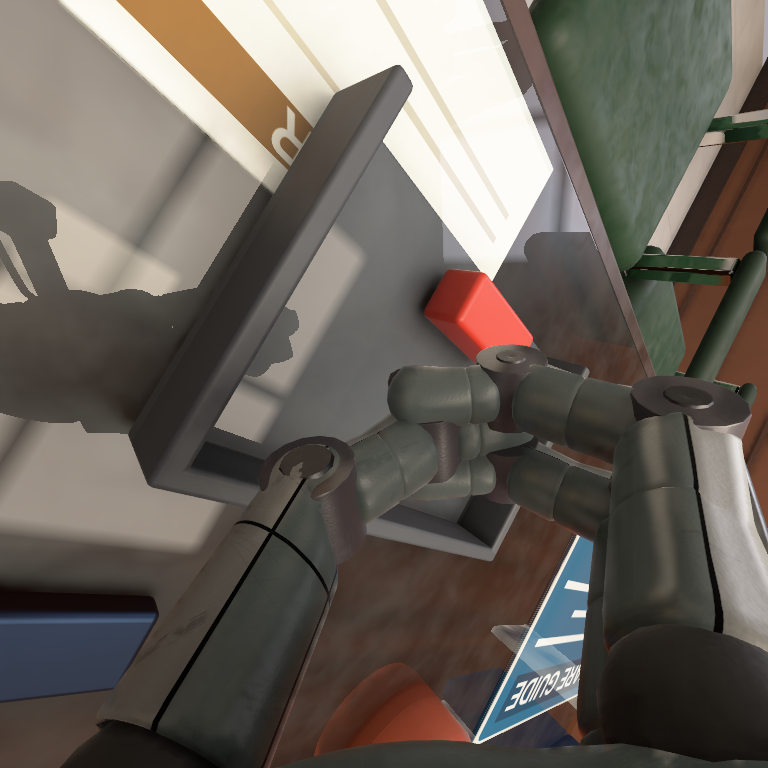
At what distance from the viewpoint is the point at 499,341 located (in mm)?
174

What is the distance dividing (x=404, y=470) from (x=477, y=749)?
0.054 m

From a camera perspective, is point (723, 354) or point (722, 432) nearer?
point (722, 432)

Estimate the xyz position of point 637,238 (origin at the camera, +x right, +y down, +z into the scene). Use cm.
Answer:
(49.9, -28.6, 77.9)

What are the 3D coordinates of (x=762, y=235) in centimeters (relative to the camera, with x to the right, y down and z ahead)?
(68.9, -27.0, 72.0)

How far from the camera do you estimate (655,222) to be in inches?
31.84

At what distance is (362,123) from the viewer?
106 mm

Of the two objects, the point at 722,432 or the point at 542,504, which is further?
the point at 542,504

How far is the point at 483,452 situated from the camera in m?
0.098

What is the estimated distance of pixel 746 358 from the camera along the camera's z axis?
6.389ft

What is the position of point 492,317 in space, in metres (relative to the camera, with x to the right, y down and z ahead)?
(0.046, -0.028, 0.166)

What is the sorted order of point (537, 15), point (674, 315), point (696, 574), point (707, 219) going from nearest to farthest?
point (696, 574) → point (537, 15) → point (674, 315) → point (707, 219)

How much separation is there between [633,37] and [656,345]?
703 mm

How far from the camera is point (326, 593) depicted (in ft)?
0.214

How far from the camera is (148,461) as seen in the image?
10.2 centimetres

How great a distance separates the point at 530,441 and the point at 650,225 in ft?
3.020

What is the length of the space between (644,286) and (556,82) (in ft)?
1.775

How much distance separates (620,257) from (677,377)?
876mm

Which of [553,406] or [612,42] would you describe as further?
[612,42]

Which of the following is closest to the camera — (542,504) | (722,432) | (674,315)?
(722,432)

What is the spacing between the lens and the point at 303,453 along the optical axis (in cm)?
8.2

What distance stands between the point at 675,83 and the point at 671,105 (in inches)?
1.26

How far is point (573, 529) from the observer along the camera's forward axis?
0.294 ft
